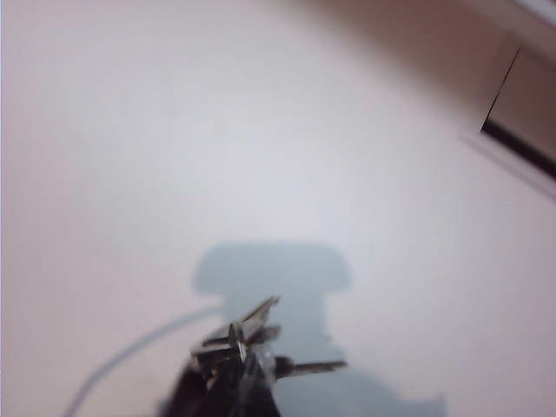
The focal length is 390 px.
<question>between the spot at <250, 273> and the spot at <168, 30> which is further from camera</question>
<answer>Of the spot at <250, 273> and the spot at <168, 30>, the one with the larger depth is the spot at <168, 30>.</answer>
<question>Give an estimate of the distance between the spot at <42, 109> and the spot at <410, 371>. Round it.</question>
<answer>The straight-line distance between the spot at <42, 109> and the spot at <410, 371> is 27 cm.</answer>
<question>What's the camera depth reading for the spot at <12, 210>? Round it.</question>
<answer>In camera coordinates, the spot at <12, 210> has a depth of 22 cm.</answer>
